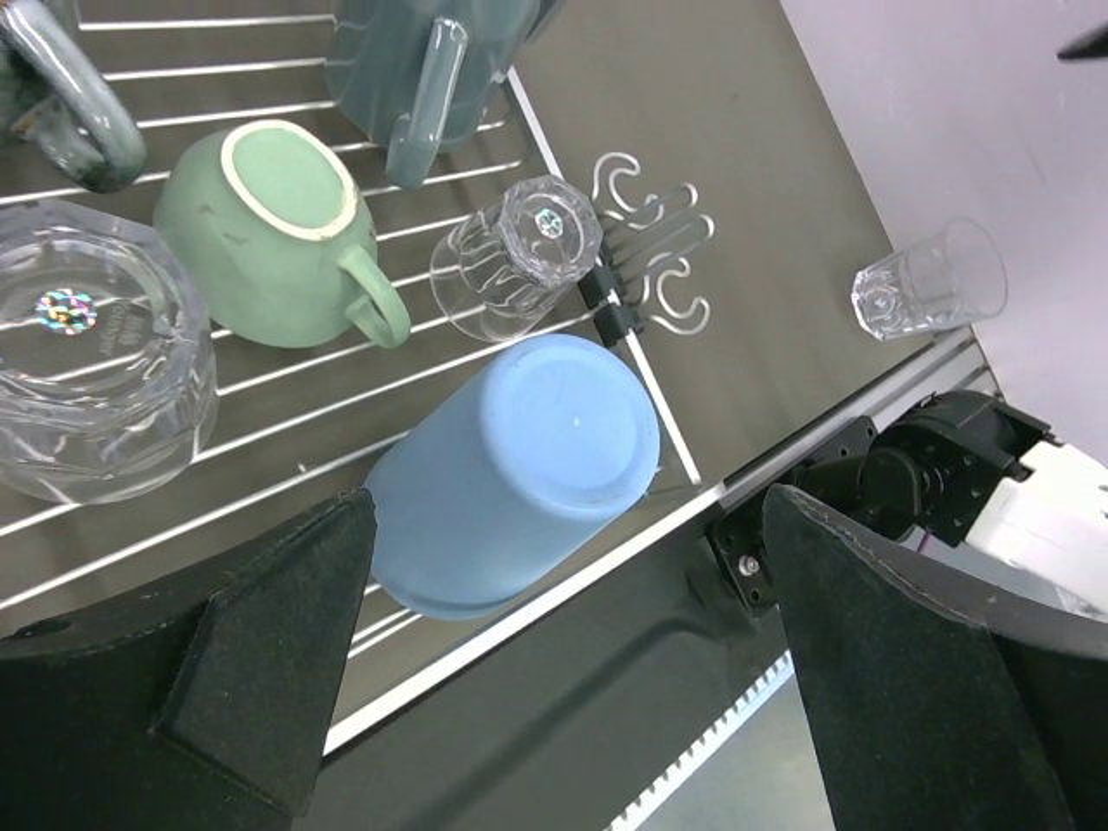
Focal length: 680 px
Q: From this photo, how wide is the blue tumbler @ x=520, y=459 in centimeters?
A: 6.4
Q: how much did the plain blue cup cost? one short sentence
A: I can't tell its price from the photo.
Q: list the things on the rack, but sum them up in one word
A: Drinkware
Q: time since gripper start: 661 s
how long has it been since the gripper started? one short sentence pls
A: It has been 661 s since the gripper started.
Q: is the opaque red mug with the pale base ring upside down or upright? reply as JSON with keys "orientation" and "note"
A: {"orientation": "upside down", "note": "the mug is green, not red"}
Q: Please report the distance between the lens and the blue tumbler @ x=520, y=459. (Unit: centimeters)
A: 19.1
